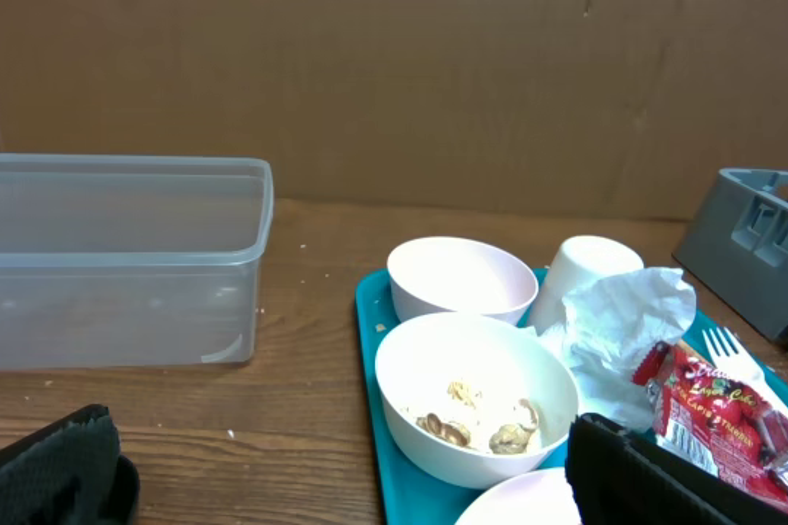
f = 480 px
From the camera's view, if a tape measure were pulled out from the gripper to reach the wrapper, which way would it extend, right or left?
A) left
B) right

B

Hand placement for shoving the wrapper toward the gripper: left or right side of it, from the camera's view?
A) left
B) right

B

